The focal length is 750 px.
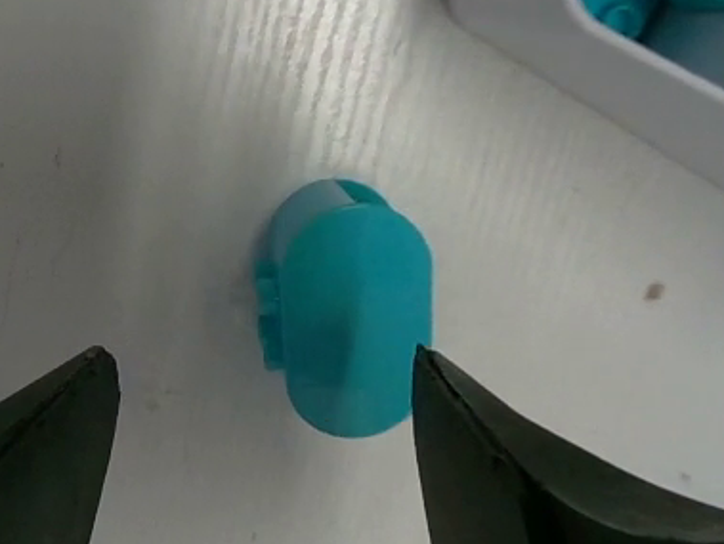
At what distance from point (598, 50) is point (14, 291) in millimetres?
156

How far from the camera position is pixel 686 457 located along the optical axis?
266 mm

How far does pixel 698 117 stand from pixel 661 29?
4.5cm

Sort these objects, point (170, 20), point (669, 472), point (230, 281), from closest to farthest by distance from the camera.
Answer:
point (170, 20) < point (230, 281) < point (669, 472)

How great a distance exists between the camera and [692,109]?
0.15 meters

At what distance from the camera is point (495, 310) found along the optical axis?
0.23m

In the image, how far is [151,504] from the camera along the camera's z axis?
0.747 feet

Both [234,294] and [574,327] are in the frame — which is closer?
[234,294]

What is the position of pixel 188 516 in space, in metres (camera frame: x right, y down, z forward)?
(-0.055, 0.078, 0.232)

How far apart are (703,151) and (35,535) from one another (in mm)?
168

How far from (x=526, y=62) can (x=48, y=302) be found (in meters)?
0.14

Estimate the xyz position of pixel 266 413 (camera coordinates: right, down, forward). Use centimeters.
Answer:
(-2.9, 4.3, 22.6)

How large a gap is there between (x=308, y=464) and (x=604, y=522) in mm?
176

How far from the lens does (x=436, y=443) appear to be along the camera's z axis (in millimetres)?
126

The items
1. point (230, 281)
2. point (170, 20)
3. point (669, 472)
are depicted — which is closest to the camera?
point (170, 20)

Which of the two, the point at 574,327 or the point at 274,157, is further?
the point at 574,327

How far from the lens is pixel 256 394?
22.3cm

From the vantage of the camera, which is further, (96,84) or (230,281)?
(230,281)

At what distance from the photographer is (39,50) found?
0.591 feet

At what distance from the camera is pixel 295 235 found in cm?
17.9

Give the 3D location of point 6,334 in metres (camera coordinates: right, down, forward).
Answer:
(-0.099, 0.018, 0.201)

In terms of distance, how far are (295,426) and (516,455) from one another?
145 millimetres

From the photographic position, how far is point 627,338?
0.24m
